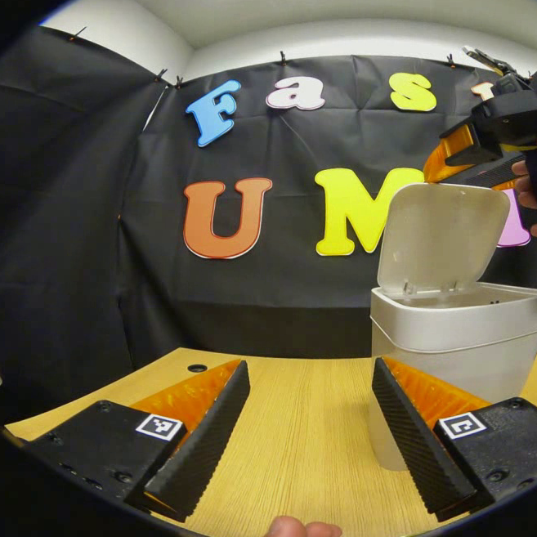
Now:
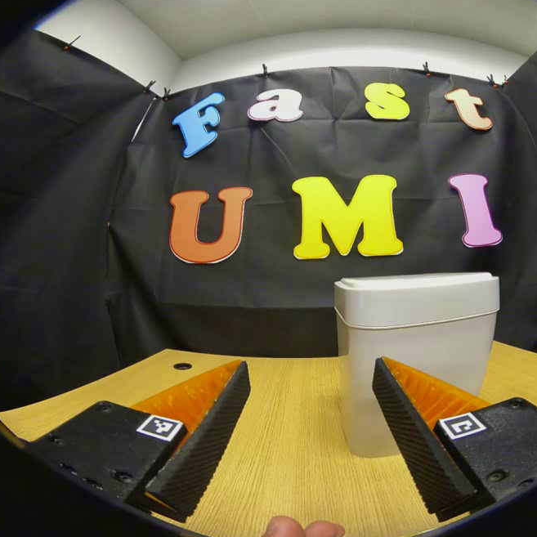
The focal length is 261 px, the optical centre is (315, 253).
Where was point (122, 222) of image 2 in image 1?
[133, 215]
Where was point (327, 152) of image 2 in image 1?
[352, 143]
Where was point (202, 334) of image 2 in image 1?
[219, 334]
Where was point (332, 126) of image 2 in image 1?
[356, 115]
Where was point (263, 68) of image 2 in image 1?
[281, 55]
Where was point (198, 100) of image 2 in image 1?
[212, 88]
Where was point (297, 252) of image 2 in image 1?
[320, 249]
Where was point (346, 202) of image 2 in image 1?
[373, 196]
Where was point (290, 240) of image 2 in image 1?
[312, 235]
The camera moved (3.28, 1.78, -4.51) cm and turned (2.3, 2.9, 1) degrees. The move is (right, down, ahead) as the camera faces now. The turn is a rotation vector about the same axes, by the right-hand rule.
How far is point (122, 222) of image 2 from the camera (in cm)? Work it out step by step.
Same point in image 1: (133, 215)
Lens distortion: too large to triangulate
Estimated depth ≈ 75.0 cm
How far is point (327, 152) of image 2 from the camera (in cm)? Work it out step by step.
Same point in image 1: (352, 143)
Lens distortion: too large to triangulate
Estimated depth ≈ 84.3 cm
